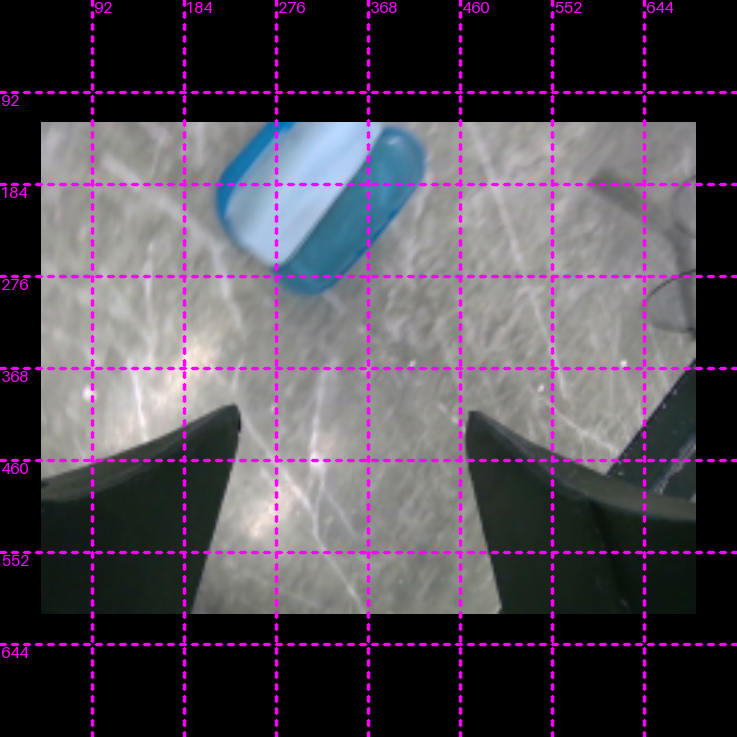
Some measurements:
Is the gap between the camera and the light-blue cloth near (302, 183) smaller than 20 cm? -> no
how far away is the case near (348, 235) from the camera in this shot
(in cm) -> 33.7
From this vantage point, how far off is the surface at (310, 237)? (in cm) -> 32.8
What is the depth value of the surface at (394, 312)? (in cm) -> 35.5
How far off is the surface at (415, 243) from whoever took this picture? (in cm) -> 35.4
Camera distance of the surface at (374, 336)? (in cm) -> 35.2
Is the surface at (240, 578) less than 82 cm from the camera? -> yes
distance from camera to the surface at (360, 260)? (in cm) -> 34.2
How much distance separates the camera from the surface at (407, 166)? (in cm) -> 34.3
